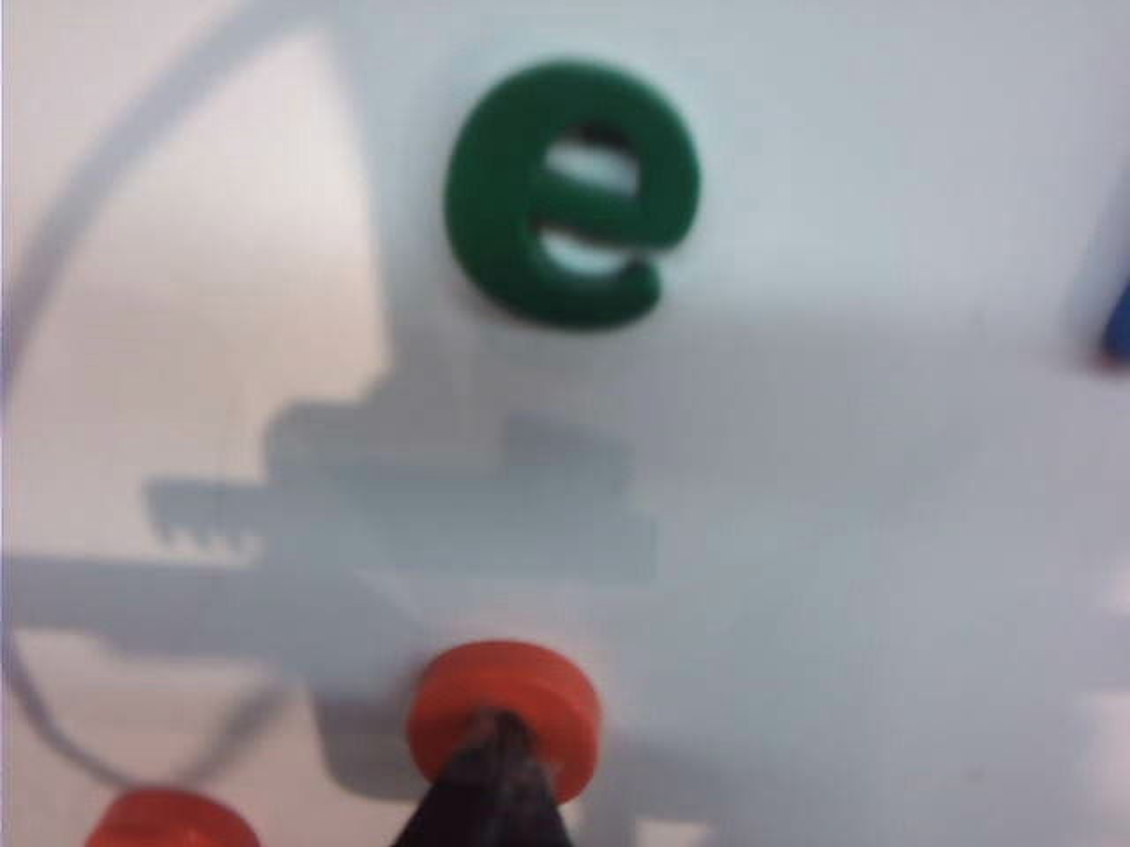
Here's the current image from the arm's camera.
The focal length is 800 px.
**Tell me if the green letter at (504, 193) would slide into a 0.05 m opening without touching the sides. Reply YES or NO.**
YES

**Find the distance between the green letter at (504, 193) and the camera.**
approx. 7.8 cm

